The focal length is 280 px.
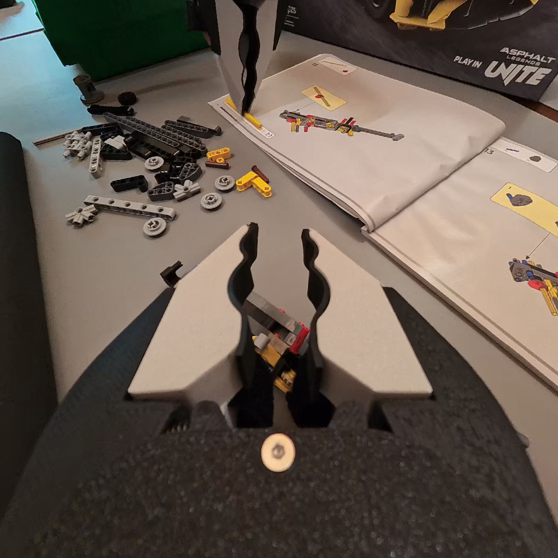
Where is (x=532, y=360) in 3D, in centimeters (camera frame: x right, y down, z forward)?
(15.3, 4.8, 17.0)

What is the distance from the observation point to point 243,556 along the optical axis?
0.042m

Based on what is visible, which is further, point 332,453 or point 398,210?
point 398,210

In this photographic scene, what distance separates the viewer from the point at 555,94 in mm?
299

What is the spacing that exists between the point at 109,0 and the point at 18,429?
42.9cm

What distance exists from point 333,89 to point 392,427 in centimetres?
37.7

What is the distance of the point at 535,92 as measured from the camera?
11.20 inches

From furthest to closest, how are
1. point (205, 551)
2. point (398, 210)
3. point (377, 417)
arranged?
point (398, 210), point (377, 417), point (205, 551)

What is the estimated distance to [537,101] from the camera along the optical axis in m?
0.293

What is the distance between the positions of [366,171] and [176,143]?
19.4 centimetres

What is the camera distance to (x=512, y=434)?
0.057 metres

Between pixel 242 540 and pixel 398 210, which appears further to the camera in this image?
pixel 398 210

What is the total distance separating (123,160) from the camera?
28.3 centimetres

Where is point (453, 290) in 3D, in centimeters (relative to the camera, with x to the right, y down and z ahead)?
(12.1, 0.6, 19.4)

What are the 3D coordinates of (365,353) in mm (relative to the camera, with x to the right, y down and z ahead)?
(22, 19, 73)

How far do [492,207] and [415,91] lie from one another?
0.169 metres

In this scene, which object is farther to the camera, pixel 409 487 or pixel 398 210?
pixel 398 210

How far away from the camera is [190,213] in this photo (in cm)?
24.5

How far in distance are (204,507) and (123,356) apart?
0.138 feet

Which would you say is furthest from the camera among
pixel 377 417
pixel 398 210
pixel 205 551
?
pixel 398 210

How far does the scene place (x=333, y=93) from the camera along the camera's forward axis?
0.322 m

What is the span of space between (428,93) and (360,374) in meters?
0.348

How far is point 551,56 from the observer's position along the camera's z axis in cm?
25.8
